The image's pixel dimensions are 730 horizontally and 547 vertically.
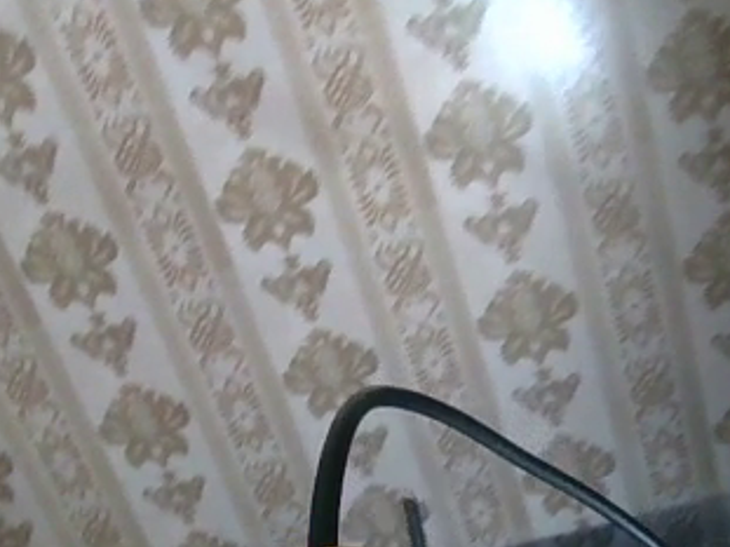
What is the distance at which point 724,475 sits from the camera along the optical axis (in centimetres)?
69.5

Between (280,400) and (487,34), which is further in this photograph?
(280,400)

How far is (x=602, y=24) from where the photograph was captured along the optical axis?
0.560 metres

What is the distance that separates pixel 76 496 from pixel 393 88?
0.384 m

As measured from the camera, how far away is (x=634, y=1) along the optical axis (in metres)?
0.555

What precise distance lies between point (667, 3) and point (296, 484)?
0.415 m

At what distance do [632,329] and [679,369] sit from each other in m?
0.049

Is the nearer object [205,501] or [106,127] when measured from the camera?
[106,127]

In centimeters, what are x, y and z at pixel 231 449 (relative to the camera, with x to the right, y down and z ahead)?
(-9.8, 12.9, 67.0)

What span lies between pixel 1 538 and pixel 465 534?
0.357 meters

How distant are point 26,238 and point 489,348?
0.324 m

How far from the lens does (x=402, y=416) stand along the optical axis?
664 millimetres

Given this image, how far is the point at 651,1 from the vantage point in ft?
1.820

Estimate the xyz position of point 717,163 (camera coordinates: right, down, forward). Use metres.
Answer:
(0.224, -0.071, 0.597)

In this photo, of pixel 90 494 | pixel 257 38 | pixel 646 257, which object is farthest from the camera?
pixel 90 494

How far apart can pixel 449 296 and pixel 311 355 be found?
0.104 meters

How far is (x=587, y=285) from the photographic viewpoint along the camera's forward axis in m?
0.629

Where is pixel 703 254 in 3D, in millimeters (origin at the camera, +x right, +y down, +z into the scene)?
(224, -13, 623)

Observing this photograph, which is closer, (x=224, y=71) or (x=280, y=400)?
(x=224, y=71)

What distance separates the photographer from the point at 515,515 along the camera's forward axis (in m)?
0.701

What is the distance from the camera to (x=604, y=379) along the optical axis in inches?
25.95

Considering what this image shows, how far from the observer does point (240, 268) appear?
614 millimetres

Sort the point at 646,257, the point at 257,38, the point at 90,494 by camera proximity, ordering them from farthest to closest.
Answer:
the point at 90,494
the point at 646,257
the point at 257,38
